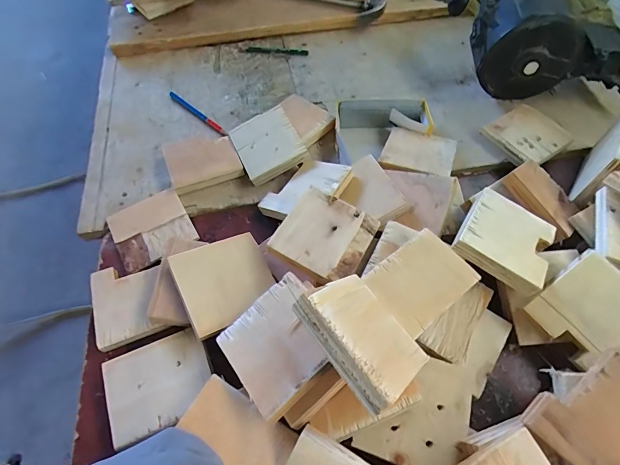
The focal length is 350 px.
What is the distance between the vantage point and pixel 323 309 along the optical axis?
242mm

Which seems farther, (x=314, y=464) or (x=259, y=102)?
(x=259, y=102)

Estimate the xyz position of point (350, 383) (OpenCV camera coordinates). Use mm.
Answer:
(27, 100, 229)

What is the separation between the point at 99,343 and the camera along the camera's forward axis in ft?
1.105

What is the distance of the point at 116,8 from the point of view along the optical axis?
22.26 inches

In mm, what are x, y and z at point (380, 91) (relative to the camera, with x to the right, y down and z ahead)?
(110, -220, 541)

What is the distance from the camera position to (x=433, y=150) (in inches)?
17.75

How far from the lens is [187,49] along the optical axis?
0.598 m

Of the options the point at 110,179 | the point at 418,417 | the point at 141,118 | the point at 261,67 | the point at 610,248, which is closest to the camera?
the point at 418,417

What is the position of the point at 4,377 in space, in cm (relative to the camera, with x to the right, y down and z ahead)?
(-79.3, 37.6, 89.9)

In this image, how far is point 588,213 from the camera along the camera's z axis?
0.374 metres

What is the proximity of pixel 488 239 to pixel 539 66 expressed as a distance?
0.309 m

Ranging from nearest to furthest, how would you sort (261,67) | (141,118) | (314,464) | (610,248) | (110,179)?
(314,464) → (610,248) → (110,179) → (141,118) → (261,67)

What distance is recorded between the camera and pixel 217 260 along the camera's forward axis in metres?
0.352

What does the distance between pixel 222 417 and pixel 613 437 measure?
0.949 ft

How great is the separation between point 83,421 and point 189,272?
161 millimetres

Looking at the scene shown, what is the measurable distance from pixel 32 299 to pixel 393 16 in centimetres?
118.4

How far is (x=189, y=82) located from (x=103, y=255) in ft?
1.033

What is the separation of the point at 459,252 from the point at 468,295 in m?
0.044

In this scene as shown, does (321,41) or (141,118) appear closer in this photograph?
(141,118)

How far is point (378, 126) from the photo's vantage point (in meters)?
0.501

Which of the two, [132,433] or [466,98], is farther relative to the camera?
[466,98]

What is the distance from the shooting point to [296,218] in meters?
0.356
